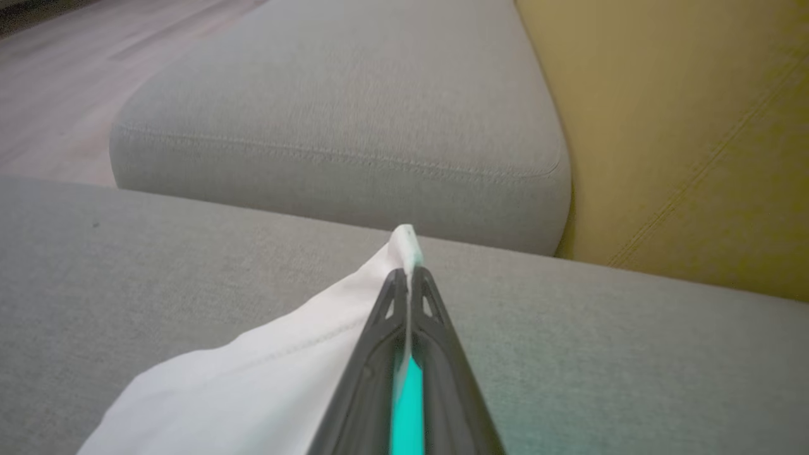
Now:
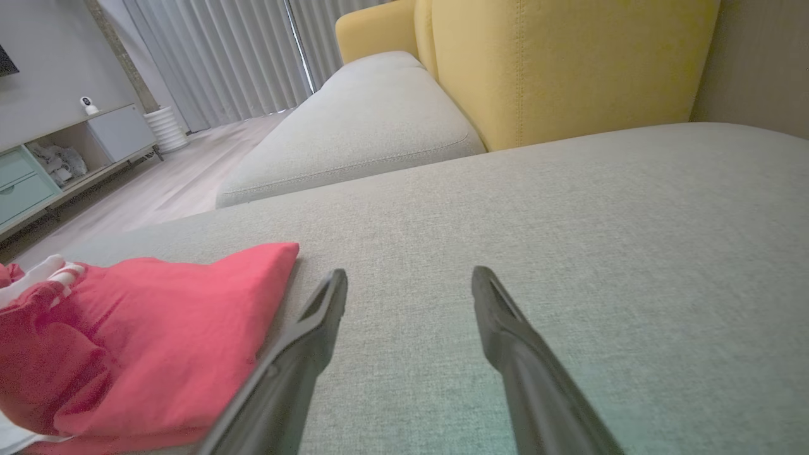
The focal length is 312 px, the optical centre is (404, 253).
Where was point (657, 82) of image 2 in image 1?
out of view
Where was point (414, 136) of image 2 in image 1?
[470, 137]
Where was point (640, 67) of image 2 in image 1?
out of view
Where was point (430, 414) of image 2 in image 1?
out of view
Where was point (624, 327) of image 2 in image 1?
out of view
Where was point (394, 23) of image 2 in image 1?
out of view
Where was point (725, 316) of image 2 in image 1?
out of view
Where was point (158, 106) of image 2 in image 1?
out of view
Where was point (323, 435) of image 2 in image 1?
out of view
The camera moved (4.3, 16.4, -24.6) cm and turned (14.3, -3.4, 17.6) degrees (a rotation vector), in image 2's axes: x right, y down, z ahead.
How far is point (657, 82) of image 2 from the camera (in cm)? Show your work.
In image 1: out of view, so can't triangulate
Estimated depth ≈ 44.7 cm
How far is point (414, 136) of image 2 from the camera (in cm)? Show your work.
In image 1: (470, 137)
Lens distortion: small
Corrected for the turn = (470, 137) rotated by (-14.3, 3.4, -17.6) degrees = (460, 202)
Parallax in y = 202 - 136 = 66 px
Pixels from centre = 202 - 253 = -51 px
Depth = (focal length · move down - pixels from centre · move ahead) / parallax = (312 · 16.4 - (-51) · (-24.6)) / 66 = (5116.8 - 1254.6) / 66 = 3862.2 / 66 = 58.5 cm
